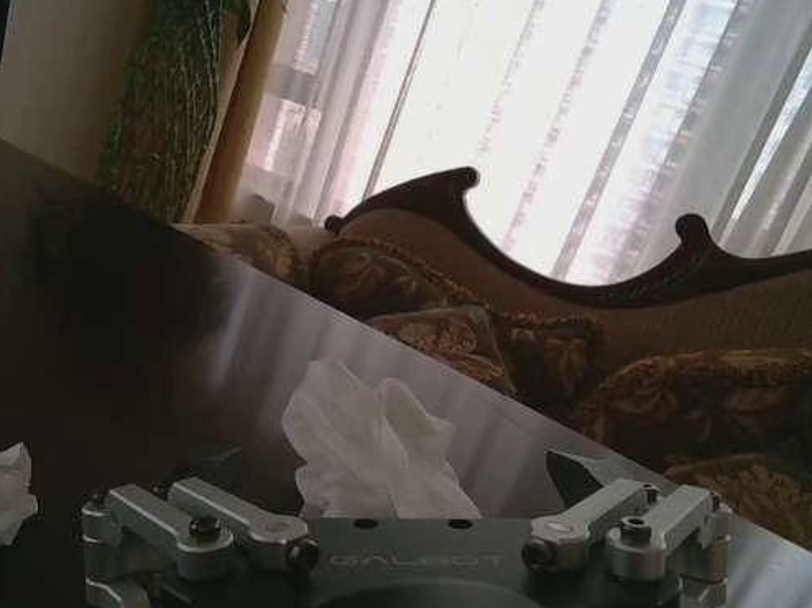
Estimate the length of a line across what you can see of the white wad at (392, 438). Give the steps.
Actual size ≈ 6.4 cm
Endpoints: (288, 438), (451, 438)
Size in the image = 451 - 288 = 163 px
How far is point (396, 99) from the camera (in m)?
2.350
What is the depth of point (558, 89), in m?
2.108
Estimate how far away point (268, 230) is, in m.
1.543
